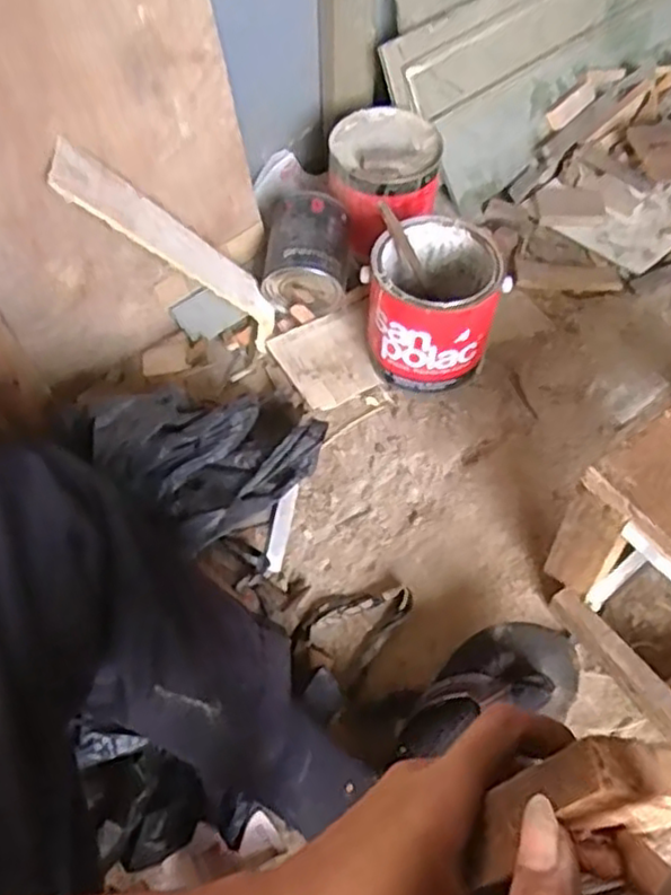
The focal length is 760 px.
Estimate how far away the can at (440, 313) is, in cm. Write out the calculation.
Edge pixels: (435, 215), (435, 391)
True span: about 21.9 cm
Apparent span = 391 - 215 = 176 px
Distance from the camera = focal length * true span / apparent span = 760 * 21.9 / 176 = 94.6 cm
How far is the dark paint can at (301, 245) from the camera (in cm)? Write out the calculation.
Edge pixels: (314, 190), (314, 313)
True span: about 16.6 cm
Apparent span = 313 - 190 = 123 px
Distance from the camera = focal length * true span / apparent span = 760 * 16.6 / 123 = 102.6 cm
